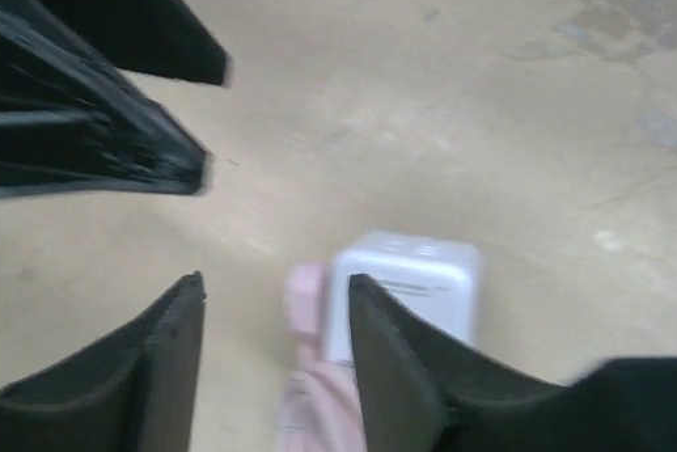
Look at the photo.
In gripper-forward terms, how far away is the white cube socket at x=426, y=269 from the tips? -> Approximately 1.7 in
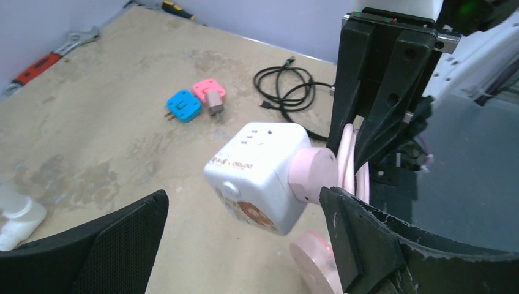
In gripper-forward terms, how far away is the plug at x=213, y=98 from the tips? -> Approximately 13.6 in
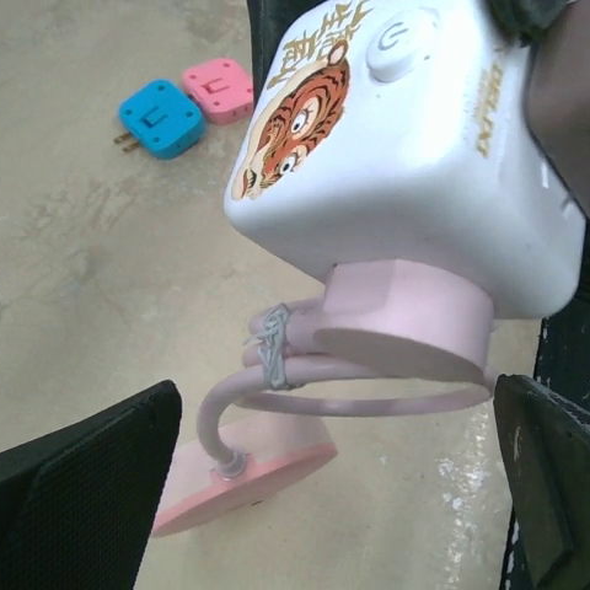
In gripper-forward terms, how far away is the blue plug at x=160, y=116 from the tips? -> Approximately 13.3 in
